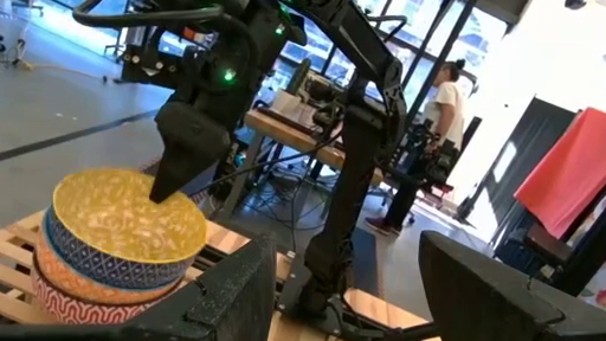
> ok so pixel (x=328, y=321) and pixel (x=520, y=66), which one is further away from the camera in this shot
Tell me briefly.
Pixel (x=520, y=66) is the farther one.
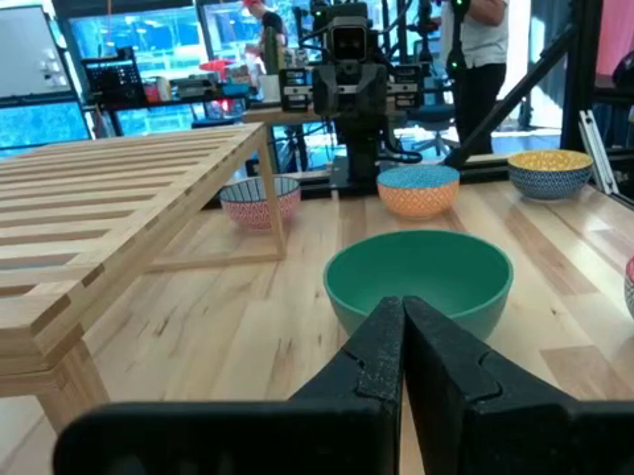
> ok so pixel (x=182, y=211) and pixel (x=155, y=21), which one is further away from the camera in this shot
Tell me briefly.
Pixel (x=155, y=21) is the farther one.
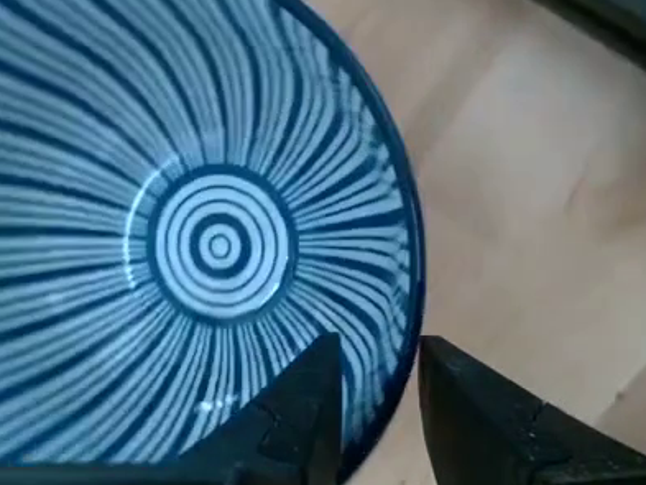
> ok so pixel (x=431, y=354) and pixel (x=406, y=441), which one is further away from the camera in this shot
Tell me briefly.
Pixel (x=406, y=441) is the farther one.
